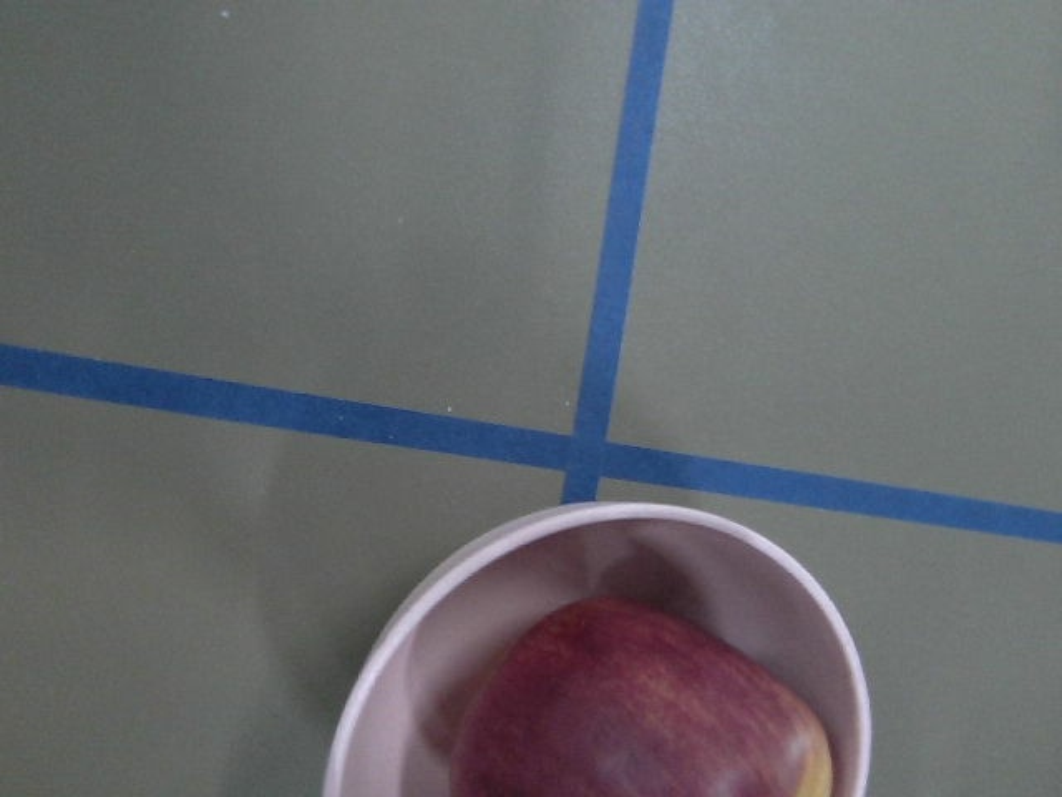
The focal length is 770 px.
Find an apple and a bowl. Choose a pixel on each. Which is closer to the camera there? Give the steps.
Apple: at (614, 701), depth ≈ 16.8 cm
Bowl: at (681, 560), depth ≈ 20.9 cm
Comparison: 16.8 < 20.9
Answer: apple
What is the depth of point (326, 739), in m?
0.205
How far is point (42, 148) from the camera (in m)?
0.185
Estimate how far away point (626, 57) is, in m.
0.212
